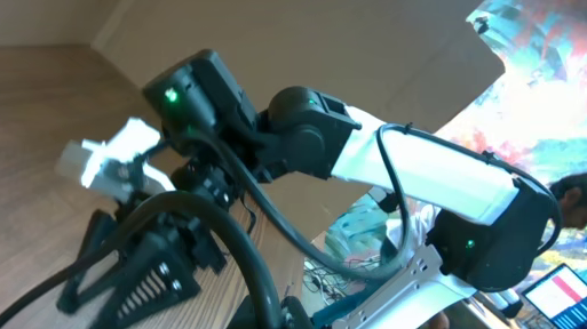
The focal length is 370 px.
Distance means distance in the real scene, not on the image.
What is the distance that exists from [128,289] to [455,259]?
0.330 metres

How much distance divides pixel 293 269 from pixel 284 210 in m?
0.199

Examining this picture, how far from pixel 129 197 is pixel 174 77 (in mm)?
100

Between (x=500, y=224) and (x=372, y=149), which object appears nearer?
(x=372, y=149)

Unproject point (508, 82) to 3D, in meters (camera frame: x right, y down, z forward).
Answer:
(1.267, -0.480, 2.270)

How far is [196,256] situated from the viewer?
0.895ft

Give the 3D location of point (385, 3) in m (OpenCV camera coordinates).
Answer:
(0.203, -0.358, 0.854)

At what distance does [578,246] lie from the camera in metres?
2.263

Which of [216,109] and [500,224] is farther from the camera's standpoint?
[500,224]

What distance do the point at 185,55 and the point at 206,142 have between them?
69.1 cm

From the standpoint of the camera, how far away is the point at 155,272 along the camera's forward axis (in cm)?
26.1

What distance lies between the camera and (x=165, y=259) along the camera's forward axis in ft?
0.831

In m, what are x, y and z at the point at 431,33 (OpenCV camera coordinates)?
(0.312, -0.296, 0.869)

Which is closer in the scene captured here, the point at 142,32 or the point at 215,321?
the point at 215,321

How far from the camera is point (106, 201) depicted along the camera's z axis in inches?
23.41

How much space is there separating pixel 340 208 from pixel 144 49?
2.147 ft

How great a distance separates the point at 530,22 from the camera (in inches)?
86.06

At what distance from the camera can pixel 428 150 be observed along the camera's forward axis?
1.132ft

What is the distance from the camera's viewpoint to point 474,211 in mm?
371

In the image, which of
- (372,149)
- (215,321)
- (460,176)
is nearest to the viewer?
(372,149)

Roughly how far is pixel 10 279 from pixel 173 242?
0.291 metres

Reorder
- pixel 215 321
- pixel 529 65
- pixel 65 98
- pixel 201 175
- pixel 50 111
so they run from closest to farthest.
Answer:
pixel 201 175 → pixel 215 321 → pixel 50 111 → pixel 65 98 → pixel 529 65

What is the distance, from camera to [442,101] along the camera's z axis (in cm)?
91.3
